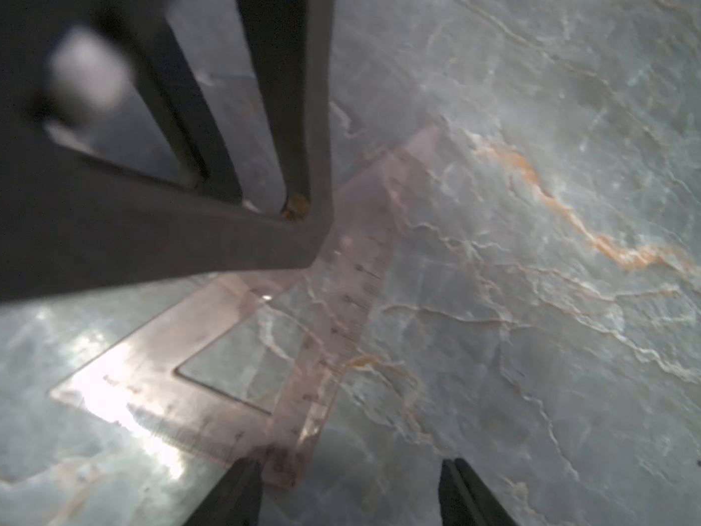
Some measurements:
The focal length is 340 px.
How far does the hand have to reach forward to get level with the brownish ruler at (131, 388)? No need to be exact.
8 millimetres
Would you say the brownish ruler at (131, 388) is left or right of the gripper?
left
